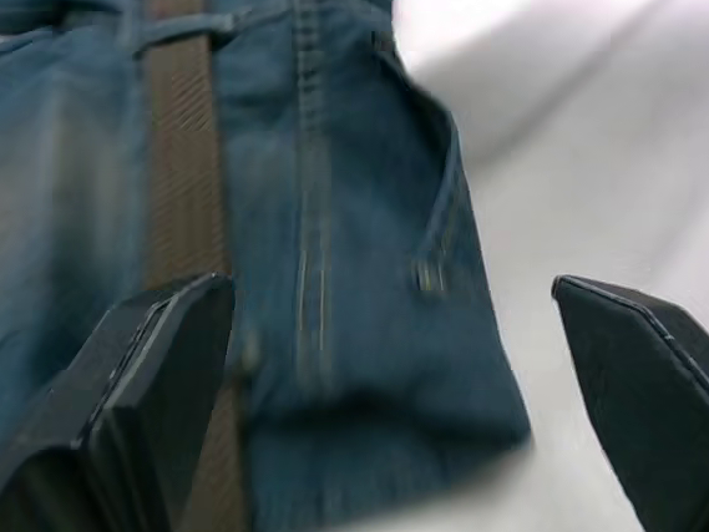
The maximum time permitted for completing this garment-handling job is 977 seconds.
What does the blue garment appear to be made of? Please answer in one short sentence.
The blue garment appears to be made of denim.
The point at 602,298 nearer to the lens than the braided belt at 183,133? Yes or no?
Yes
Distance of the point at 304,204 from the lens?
It's 20.6 centimetres away.
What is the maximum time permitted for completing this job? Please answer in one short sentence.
The maximum time permitted is 977 seconds.
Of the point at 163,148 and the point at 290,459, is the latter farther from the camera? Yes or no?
No
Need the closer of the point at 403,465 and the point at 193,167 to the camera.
Going with the point at 403,465.
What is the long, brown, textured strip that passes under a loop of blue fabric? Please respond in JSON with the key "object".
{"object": "belt"}
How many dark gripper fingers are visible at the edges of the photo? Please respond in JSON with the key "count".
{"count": 2}
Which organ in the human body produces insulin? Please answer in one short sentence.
Insulin is produced by the pancreas.
